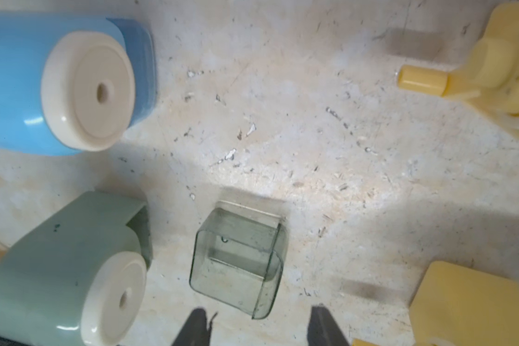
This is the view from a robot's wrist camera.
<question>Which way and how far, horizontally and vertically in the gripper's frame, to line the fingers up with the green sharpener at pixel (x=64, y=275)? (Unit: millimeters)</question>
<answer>102 mm to the left; 45 mm down</answer>
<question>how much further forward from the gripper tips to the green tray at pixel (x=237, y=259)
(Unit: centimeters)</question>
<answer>9.6 cm</answer>
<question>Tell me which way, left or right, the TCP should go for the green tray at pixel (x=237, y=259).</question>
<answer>left</answer>
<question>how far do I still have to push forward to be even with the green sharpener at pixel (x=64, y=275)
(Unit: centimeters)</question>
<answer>4.8 cm</answer>
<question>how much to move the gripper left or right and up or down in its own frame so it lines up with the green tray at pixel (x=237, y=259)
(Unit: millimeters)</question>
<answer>18 mm to the left; 86 mm down</answer>
